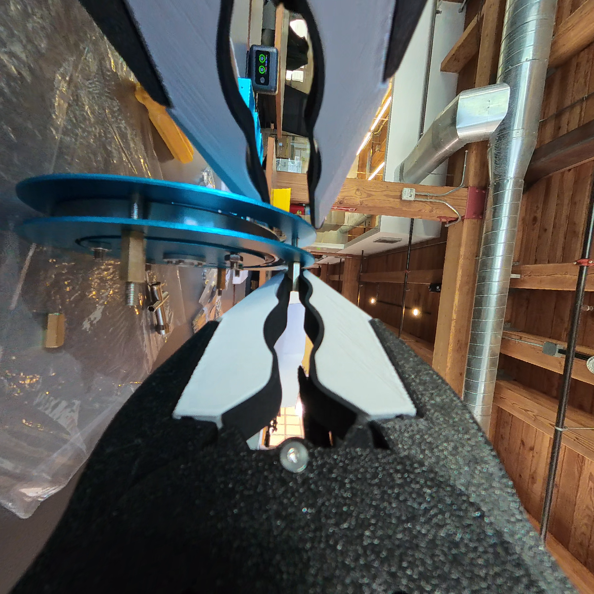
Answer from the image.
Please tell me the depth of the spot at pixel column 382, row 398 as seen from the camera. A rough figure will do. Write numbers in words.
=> seven centimetres
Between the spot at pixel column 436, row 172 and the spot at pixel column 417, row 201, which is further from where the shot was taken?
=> the spot at pixel column 436, row 172
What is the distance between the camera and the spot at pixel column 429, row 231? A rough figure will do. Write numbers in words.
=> four hundred twenty-seven centimetres
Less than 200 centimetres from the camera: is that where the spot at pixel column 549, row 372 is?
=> nope
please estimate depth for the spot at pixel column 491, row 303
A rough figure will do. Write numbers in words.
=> two hundred thirty-nine centimetres
